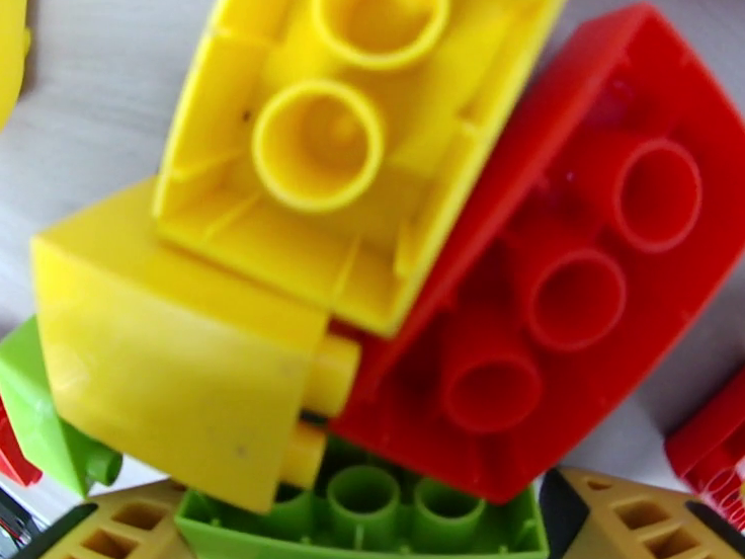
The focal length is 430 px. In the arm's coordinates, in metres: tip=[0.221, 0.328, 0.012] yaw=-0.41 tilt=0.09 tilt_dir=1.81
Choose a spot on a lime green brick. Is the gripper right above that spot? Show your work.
Lime green brick: pixel (70, 457)
Spot straight below the gripper: (407, 491)
Offset right in the image ≈ -0.059 m
Offset up in the image ≈ 0.031 m
Image right, in the arm's axes = (cos(yaw), sin(yaw)) = (cos(-0.41), sin(-0.41)) = (0.917, -0.399)
Image up, in the arm's axes = (-sin(yaw), cos(yaw)) = (0.399, 0.917)
Move = offset right × image right + offset up × image up = -0.059 × (0.917, -0.399) + 0.031 × (0.399, 0.917) = (-0.042, 0.052) m
New position = tip + move = (0.221, 0.328) + (-0.042, 0.052) = (0.179, 0.380) m
Distance to move = √((-0.042)² + 0.052²) = 0.067 m
Lined up (within 0.02 m)? 0.067 ≥ 0.02, so no
